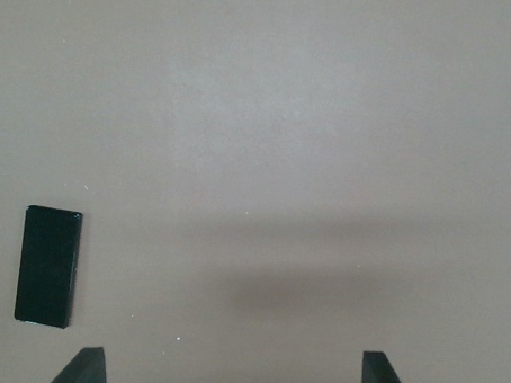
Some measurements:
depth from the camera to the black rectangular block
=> Close to 22.2 inches.
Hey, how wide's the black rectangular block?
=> It's about 2.9 inches across.
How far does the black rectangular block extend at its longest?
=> It comes to about 6.1 inches.
